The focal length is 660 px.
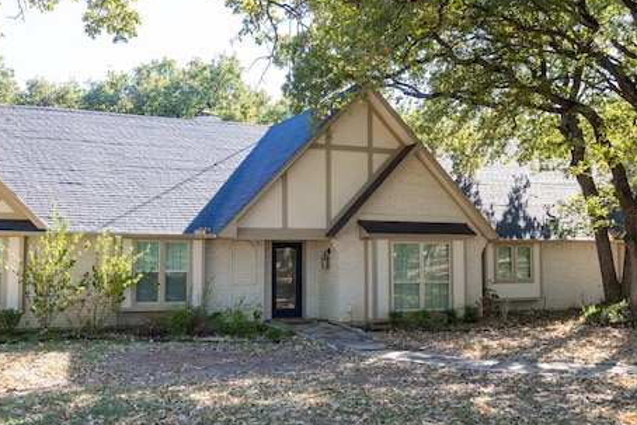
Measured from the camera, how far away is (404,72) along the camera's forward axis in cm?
1715

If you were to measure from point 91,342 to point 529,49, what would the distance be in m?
11.9

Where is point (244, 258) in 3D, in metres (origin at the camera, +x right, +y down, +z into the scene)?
(-1.98, 1.24, 17.69)

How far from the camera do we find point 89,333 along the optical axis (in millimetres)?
15252

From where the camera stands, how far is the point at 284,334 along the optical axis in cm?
1567

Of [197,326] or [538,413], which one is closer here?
[538,413]

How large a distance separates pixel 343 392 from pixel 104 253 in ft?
26.6

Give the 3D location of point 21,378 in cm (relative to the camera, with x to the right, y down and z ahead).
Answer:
(-481, 269, 1043)

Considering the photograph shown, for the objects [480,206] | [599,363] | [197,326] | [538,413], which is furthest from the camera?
[480,206]

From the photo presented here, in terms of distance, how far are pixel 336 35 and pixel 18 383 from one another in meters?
8.56

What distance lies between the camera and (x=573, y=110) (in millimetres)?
17131

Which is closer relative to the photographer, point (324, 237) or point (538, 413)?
point (538, 413)

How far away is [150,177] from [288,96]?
18.7 feet

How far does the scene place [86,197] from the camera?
1688cm

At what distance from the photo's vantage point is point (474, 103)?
55.2 feet

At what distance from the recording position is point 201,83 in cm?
4511

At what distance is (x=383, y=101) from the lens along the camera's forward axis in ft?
59.3

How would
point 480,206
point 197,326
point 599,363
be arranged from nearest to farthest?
point 599,363 < point 197,326 < point 480,206

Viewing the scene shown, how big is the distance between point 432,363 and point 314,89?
20.4 ft

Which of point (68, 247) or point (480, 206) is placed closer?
point (68, 247)

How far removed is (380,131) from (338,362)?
26.1ft

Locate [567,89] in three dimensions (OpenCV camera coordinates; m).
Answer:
(6.05, -3.01, 16.61)

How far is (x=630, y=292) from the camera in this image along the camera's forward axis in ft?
62.5
